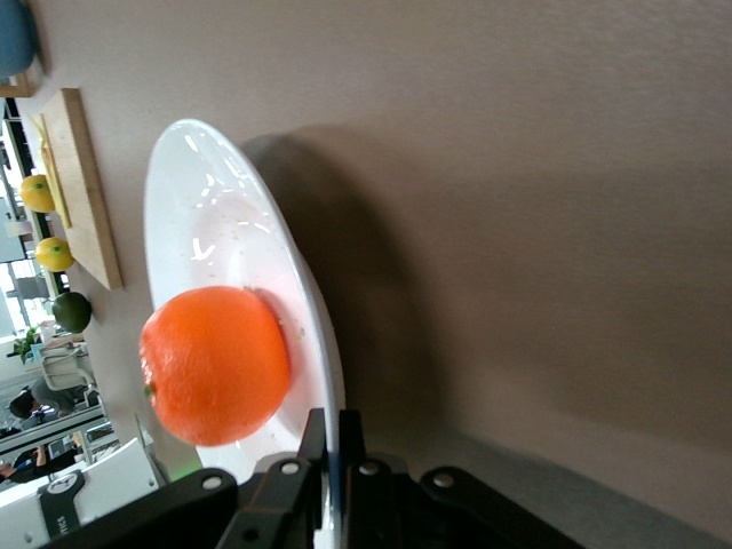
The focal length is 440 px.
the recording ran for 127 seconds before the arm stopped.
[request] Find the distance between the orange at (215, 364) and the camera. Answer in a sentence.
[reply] The picture puts the orange at (215, 364) at a depth of 18.1 cm.
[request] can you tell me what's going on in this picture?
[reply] a sideways view of a table with a black gripper at the edge of a white dish holding a bright orange fruit, with a wooden board, more fruit and a busy room behind.
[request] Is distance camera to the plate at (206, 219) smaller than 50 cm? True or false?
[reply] true
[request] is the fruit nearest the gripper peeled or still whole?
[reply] whole and unpeeled
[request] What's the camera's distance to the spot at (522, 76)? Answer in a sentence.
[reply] By my estimate, the spot at (522, 76) is 10.5 cm from the camera.
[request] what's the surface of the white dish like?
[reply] smooth and glossy with a few specks
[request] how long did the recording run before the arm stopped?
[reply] it ran for 127 seconds.
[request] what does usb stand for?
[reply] universal serial bus
